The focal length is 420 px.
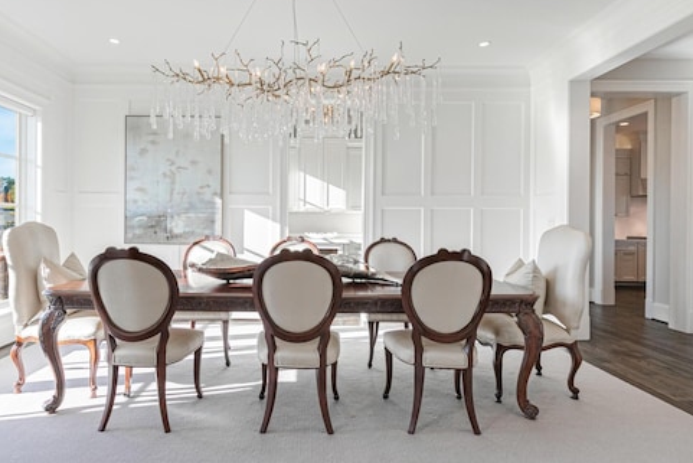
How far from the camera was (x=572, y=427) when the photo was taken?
8.16 feet

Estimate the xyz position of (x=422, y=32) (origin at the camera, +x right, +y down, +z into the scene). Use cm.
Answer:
(68, -181, 384)

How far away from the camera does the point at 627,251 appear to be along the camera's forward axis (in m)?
7.37

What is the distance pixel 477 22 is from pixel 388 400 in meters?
3.14

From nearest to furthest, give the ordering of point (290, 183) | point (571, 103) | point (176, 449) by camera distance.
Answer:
point (176, 449)
point (571, 103)
point (290, 183)

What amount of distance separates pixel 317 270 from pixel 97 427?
1.48 meters

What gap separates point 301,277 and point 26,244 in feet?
6.50

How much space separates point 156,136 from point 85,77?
1.04 meters

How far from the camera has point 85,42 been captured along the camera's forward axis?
3.85 meters

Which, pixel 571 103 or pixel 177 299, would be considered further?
pixel 571 103

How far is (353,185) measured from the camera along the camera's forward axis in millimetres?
5899

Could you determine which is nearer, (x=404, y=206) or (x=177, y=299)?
(x=177, y=299)

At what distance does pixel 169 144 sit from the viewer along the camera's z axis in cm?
473

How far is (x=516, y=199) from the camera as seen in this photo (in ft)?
16.8

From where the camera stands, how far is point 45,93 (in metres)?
4.10

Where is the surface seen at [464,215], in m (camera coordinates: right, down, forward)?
(1.36, -0.20, 5.11)

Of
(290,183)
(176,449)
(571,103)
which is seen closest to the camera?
(176,449)

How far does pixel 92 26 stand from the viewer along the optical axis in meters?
3.52

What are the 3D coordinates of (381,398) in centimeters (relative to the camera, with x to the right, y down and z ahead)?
(21, 105, 274)

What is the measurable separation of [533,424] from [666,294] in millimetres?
3756

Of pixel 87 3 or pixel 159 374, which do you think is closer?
pixel 159 374

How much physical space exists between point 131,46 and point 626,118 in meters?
6.04

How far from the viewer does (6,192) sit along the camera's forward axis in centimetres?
381
